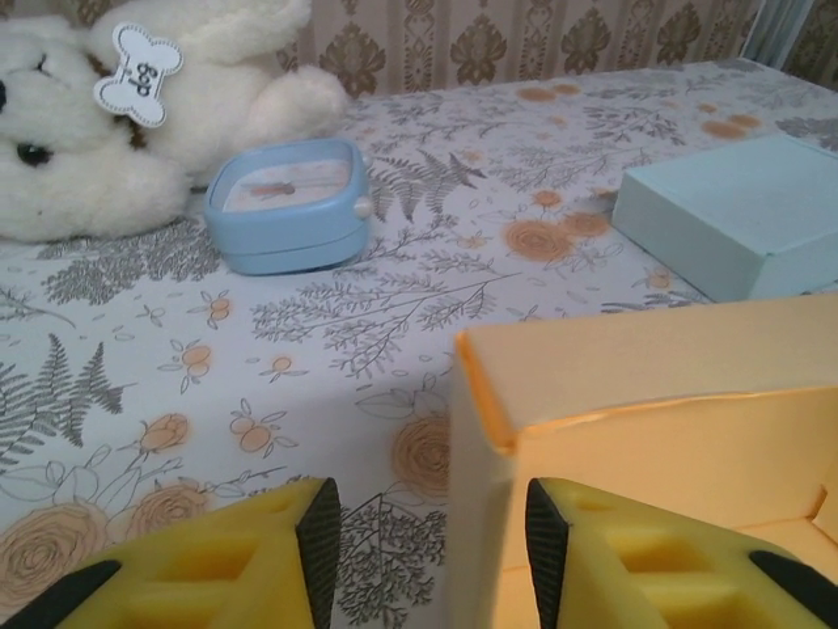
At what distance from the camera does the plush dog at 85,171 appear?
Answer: 0.281m, roughly.
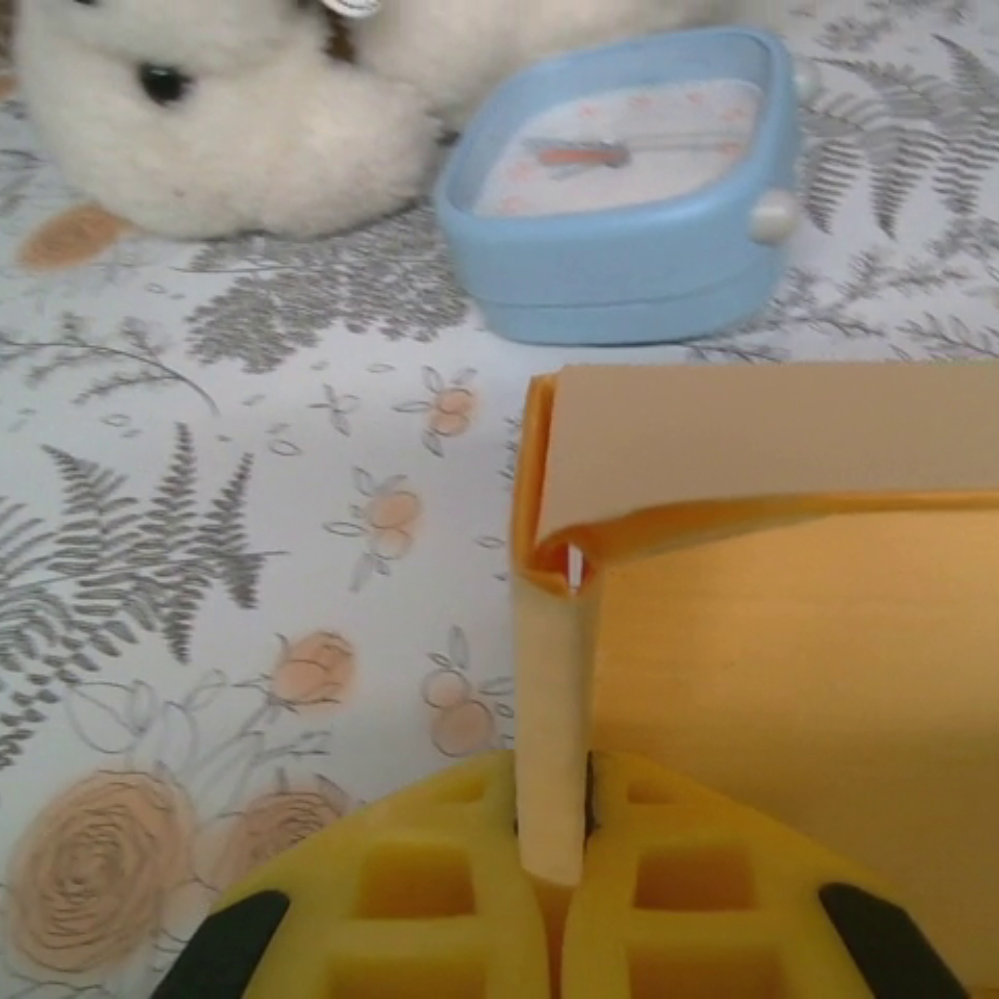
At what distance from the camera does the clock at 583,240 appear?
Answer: 0.188m, roughly.
